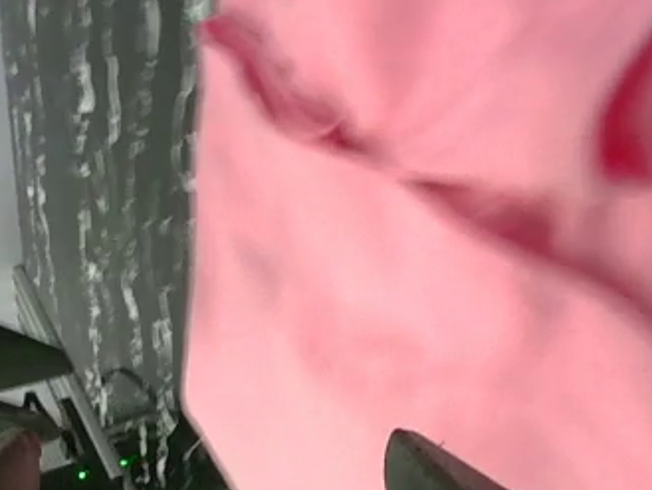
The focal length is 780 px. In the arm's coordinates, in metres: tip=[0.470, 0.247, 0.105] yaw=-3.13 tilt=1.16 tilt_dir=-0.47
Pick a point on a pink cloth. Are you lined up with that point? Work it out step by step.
Pink cloth: at (522, 199)
Going straight down, the gripper lands at: (529, 352)
Gap right in the image ~ -0.010 m
Gap up in the image ~ 0.035 m
Image right, in the arm's axes = (cos(yaw), sin(yaw)) = (cos(-3.13), sin(-3.13)) = (-1.000, -0.012)
Image up, in the arm's axes = (-sin(yaw), cos(yaw)) = (0.012, -1.000)
Move = gap right * image right + gap up * image up = -0.010 * (-1.000, -0.012) + 0.035 * (0.012, -1.000) = (0.010, -0.035) m
Goal = tip + move = (0.470, 0.247) + (0.010, -0.035) = (0.480, 0.212) m
Length of the move = sqrt(0.010**2 + (-0.035)**2) = 0.036 m
Lined up (within 0.02 m)? 0.036 >= 0.02, so no
